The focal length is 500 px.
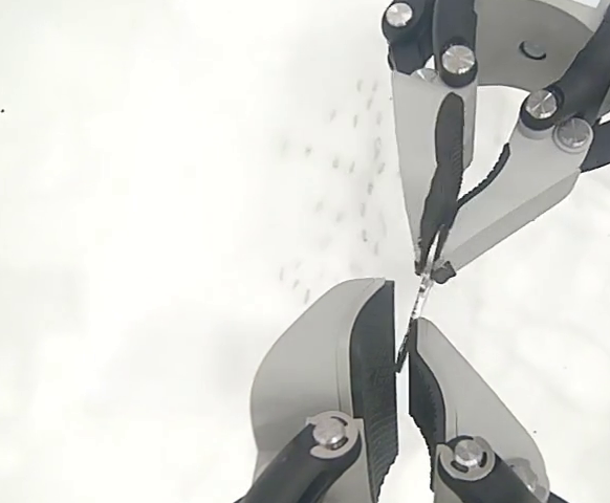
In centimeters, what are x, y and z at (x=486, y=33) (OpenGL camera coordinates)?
(5.3, 6.5, -15.0)

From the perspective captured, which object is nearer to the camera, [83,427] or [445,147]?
[445,147]

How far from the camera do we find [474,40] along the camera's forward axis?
0.14 m

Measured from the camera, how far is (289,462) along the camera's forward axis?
0.279 feet

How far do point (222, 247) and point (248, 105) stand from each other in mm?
86

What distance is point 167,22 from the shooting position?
32.2 cm

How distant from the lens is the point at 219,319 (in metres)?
0.28

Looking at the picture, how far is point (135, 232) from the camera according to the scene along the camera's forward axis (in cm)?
28.8

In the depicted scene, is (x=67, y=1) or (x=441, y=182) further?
(x=67, y=1)

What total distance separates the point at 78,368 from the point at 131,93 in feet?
0.49

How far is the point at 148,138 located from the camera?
0.992ft

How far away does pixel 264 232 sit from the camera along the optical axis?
295mm

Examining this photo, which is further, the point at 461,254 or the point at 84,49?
the point at 84,49

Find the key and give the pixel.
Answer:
(418,301)

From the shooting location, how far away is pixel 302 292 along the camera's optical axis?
11.32 inches

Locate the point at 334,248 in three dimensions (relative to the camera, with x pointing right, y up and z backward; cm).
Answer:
(1.7, 0.2, -29.6)

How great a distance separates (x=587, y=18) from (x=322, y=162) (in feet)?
0.63

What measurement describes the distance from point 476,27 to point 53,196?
0.23 meters
